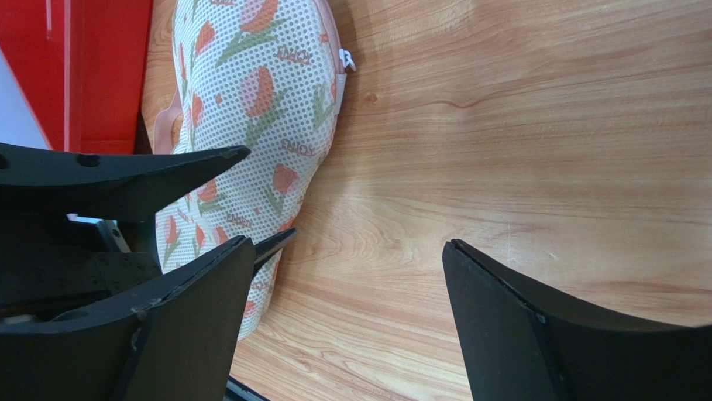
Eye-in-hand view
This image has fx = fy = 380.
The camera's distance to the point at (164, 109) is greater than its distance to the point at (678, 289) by 27 centimetres.
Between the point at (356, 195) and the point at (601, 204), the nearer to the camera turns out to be the point at (601, 204).
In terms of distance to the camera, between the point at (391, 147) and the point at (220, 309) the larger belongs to the point at (391, 147).
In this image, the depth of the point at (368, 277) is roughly 25 centimetres.
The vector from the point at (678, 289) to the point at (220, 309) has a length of 17 centimetres.
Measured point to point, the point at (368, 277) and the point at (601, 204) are 14 centimetres apart.
